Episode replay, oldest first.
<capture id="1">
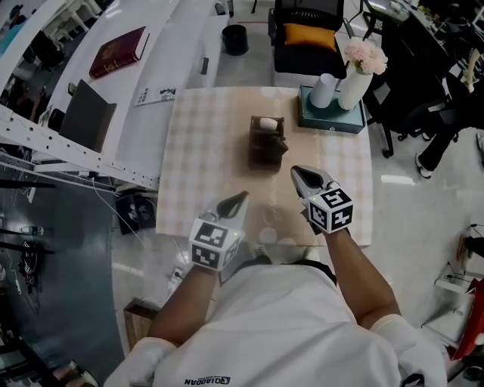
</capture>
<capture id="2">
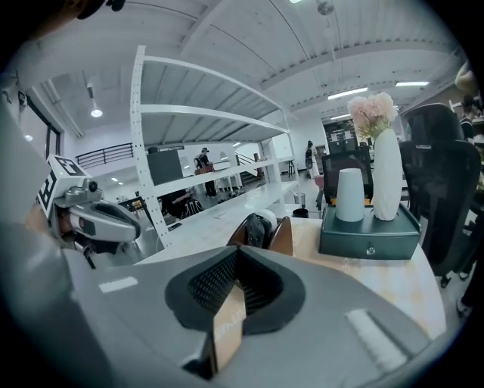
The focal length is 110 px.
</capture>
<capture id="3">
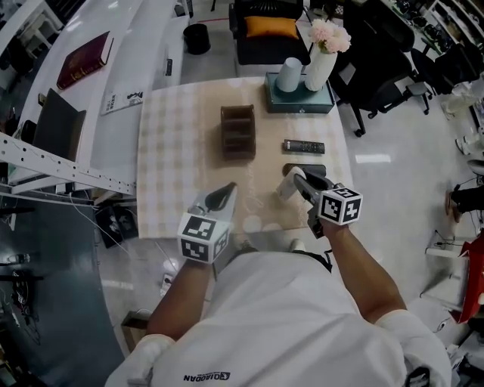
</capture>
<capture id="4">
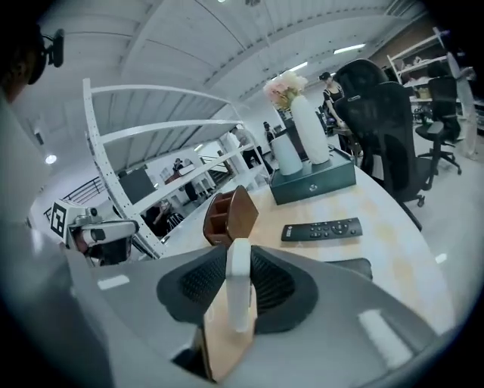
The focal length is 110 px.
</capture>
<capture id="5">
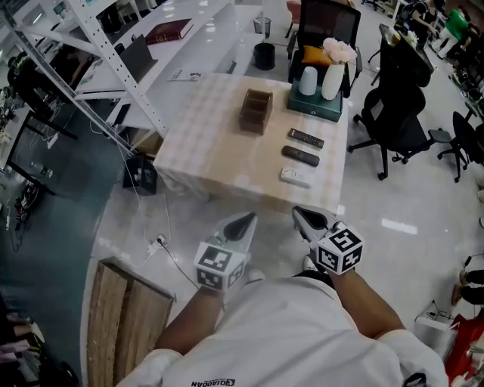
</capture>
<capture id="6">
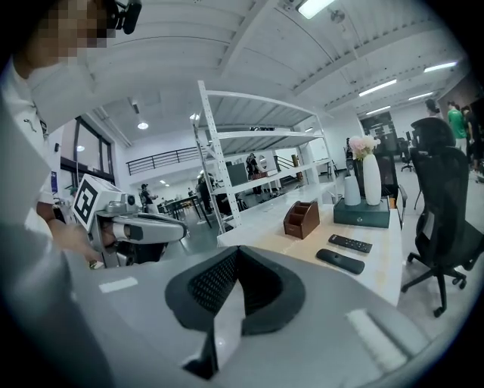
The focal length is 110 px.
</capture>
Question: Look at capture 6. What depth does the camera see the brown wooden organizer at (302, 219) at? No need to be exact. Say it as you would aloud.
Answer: forty-four centimetres

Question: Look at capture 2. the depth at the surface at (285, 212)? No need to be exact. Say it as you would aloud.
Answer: one hundred seventy-three centimetres

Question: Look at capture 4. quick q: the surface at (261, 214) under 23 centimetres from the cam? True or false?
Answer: false

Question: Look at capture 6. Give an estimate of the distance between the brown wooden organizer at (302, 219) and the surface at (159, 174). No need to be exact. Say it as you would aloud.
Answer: six hundred eighty-one centimetres

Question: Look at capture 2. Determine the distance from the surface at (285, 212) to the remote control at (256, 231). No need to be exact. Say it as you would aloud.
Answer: one hundred seventy-four centimetres

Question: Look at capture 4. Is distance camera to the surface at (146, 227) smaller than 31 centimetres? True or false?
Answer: false

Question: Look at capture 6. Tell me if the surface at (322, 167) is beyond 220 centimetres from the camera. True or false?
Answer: true

